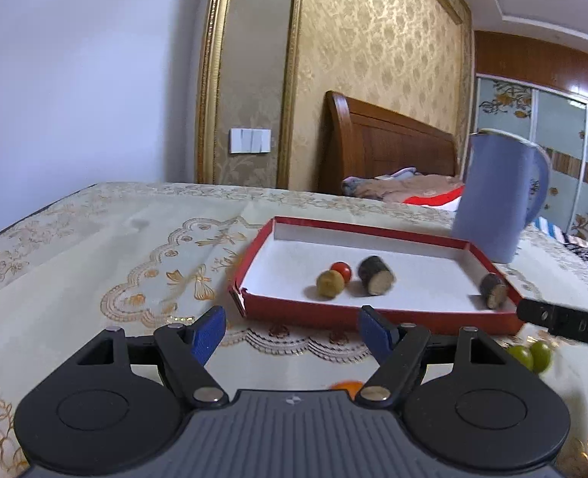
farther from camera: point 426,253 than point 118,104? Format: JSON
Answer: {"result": false}
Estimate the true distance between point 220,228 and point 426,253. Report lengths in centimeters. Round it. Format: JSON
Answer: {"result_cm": 33}
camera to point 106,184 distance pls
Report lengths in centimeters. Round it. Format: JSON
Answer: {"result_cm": 68}
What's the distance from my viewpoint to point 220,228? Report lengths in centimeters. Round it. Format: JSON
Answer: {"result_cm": 45}
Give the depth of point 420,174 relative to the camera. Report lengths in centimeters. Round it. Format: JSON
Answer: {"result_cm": 181}
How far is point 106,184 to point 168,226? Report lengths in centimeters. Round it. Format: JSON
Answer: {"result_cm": 43}
